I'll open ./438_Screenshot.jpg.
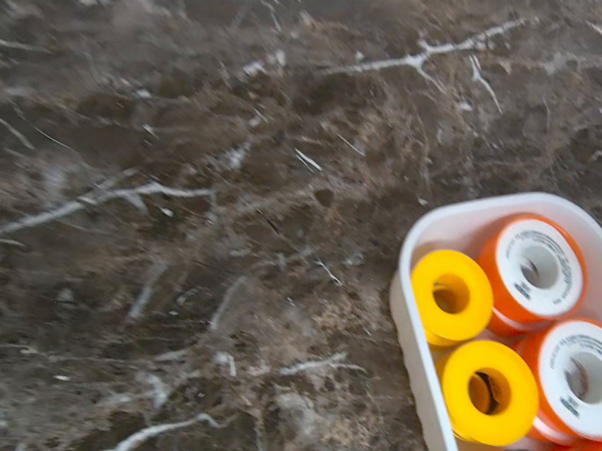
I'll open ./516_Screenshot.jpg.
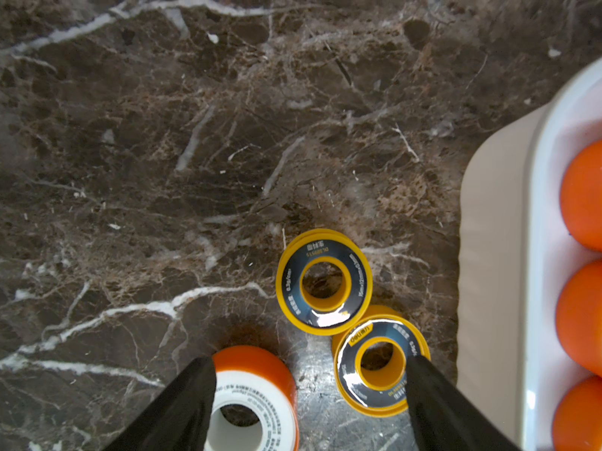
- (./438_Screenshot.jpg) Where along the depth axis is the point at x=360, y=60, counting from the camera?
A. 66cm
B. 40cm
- B.
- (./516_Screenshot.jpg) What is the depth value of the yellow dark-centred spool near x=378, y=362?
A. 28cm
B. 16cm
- B.
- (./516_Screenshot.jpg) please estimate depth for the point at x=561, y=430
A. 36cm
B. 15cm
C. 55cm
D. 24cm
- B.
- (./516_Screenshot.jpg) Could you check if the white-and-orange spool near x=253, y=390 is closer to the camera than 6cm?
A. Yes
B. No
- B.
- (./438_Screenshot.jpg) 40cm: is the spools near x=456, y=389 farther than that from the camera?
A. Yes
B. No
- B.
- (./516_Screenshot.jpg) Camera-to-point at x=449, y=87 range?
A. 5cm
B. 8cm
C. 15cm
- C.
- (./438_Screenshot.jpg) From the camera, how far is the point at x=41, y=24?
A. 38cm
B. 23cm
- A.
